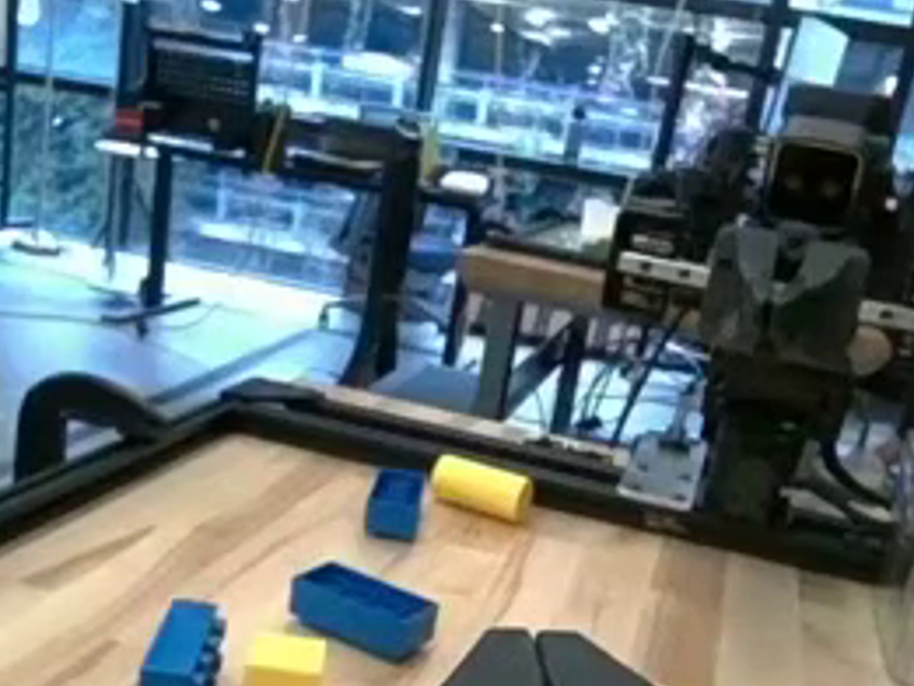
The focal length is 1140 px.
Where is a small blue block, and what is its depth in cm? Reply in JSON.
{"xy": [365, 610], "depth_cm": 45.2}
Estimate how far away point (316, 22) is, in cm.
337.6
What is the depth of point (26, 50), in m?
3.620
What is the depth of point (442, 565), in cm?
54.4
